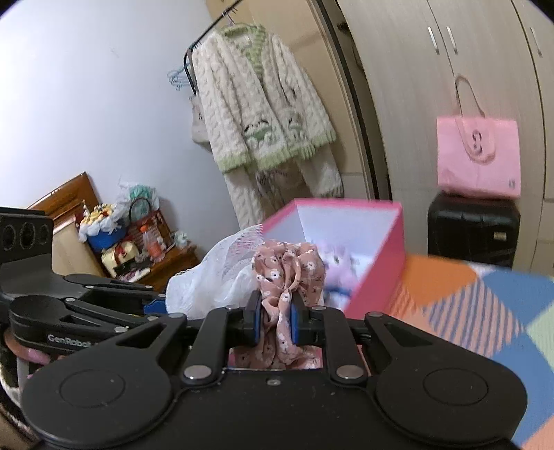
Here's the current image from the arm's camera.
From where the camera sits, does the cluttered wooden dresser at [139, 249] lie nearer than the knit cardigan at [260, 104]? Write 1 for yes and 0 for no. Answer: 0
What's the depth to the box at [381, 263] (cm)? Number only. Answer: 28.2
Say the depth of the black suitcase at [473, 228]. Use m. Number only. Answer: 0.655
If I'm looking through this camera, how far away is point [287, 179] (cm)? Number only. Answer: 148.8
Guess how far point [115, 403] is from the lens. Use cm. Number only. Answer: 3.8
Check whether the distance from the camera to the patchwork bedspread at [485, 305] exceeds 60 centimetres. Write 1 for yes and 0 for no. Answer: 0
